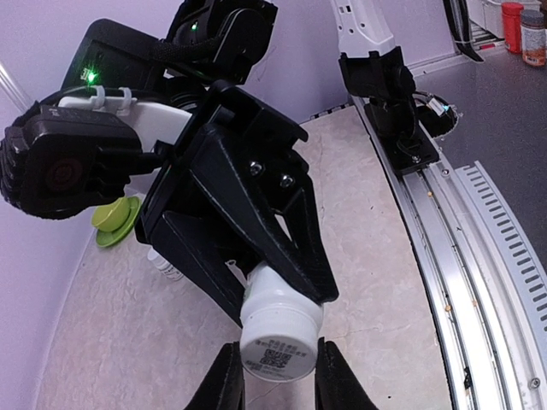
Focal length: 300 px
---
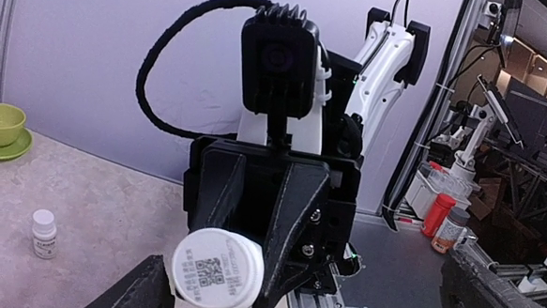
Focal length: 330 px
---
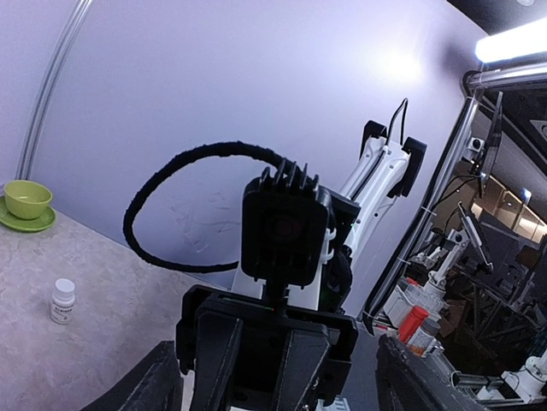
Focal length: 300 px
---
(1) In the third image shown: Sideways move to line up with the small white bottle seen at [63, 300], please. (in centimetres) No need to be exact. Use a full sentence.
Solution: Taken left-right from the claw, the small white bottle seen at [63, 300] is located 28 cm left.
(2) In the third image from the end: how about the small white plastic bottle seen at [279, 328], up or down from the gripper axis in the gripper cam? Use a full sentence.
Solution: In the camera picture, the jaws need to travel toward the small white plastic bottle seen at [279, 328] by going up.
